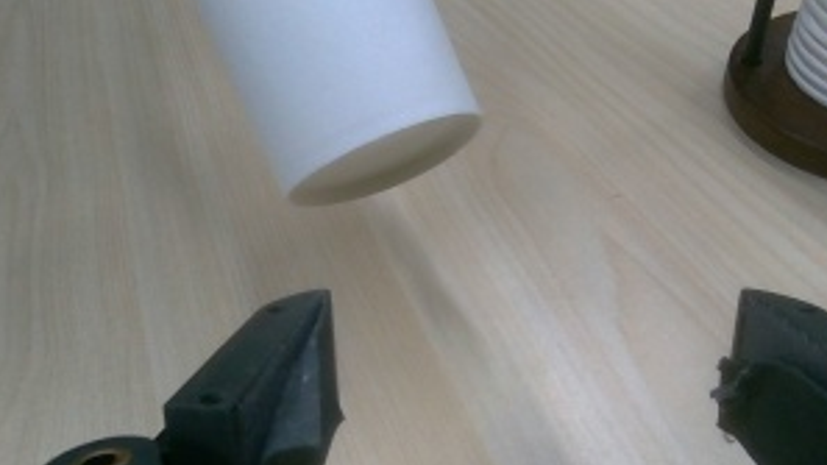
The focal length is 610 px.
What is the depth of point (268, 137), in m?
0.140
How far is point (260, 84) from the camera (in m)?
0.136
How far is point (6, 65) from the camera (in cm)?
30.5
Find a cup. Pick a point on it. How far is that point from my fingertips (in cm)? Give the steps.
Where the fingertips would meet: pixel (526, 322), depth: about 11.2 cm
Cup: pixel (324, 23), depth: about 12.8 cm
Forward = object depth - fingertip depth = 12.8 - 11.2 = 1.6 cm
Right of the fingertips: about -4.1 cm
Down from the fingertips: about -6.2 cm
Distance = sqrt(forward^2 + right^2 + down^2) = sqrt(1.6^2 + (-4.1)^2 + (-6.2)^2) = 7.6 cm
